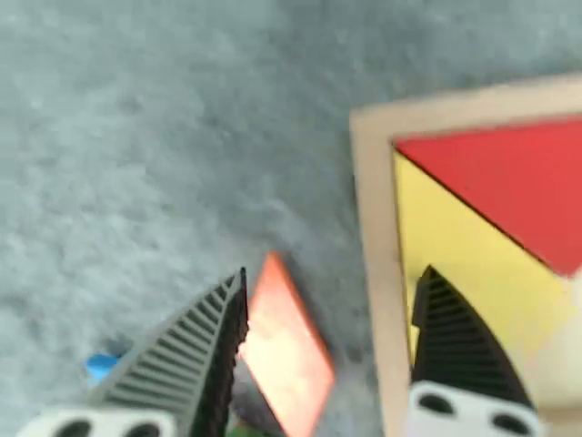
[request] what is distance of the spot at (x=216, y=146) to the camera
Give it in inches.
[reply] approx. 4.7 inches
[request] Quick one: the spot at (x=45, y=46) or the spot at (x=208, y=356), which is farther out from the camera?
[reply] the spot at (x=45, y=46)
[request] What's the distance between the spot at (x=393, y=85) and the spot at (x=216, y=146), in inches?
[reply] approx. 2.0 inches
[request] Is the spot at (x=393, y=85) more remote from the camera than the spot at (x=79, y=249)? (yes/no)
[reply] no
[request] Find the distance between the spot at (x=535, y=158) and the camera. Give it in inches.
[reply] approx. 4.3 inches
[request] Let me know the depth of the spot at (x=352, y=261). Give it in inches.
[reply] approx. 5.0 inches
[request] Checking: how far is the spot at (x=208, y=356) from the spot at (x=45, y=46), in inches?
[reply] approx. 3.8 inches
